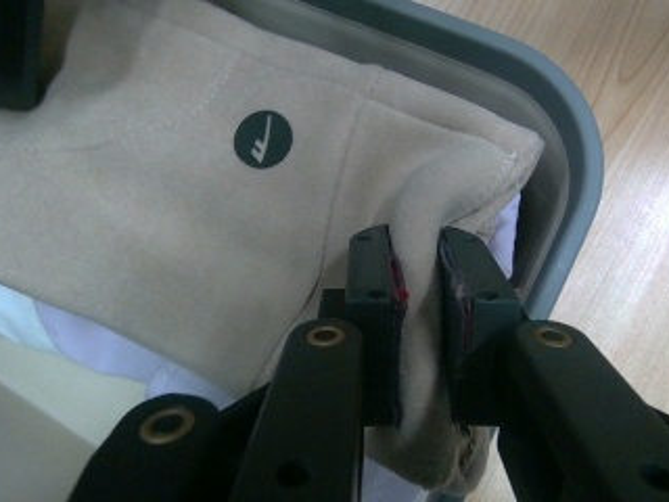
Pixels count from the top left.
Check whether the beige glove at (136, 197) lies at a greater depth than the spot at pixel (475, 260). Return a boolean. True
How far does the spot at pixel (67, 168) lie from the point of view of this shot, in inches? 5.4 in.
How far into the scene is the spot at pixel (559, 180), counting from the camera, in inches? 4.1 in.
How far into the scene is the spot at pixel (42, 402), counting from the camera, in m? 0.205 m.
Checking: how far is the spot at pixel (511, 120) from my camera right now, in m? 0.118 m.
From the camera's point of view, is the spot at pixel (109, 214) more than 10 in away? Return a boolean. False
